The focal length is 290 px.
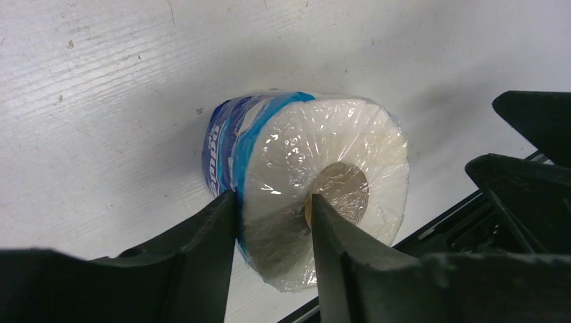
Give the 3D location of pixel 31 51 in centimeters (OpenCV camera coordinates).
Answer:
(-15.1, -6.8, 17.2)

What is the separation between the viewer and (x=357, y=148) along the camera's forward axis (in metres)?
0.14

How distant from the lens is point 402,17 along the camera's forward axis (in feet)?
0.88

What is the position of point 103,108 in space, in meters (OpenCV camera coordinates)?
(-0.121, -0.038, 0.193)

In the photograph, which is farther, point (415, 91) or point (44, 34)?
point (415, 91)

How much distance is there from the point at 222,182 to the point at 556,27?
461mm

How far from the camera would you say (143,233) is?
223 mm

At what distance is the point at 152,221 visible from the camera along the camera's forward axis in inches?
8.79

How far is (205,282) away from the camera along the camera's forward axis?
0.09m

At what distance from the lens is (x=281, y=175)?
0.434 ft

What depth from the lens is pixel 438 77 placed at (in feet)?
0.99

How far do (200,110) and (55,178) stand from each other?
106 mm

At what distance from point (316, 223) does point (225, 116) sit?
93 mm

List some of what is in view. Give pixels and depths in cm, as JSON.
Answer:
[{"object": "blue-and-white wrapped roll", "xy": [324, 175], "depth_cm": 14.1}]

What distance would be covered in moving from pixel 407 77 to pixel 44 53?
0.29m

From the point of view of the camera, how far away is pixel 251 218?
0.432ft

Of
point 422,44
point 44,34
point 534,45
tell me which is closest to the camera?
point 44,34

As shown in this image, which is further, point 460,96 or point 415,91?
point 460,96
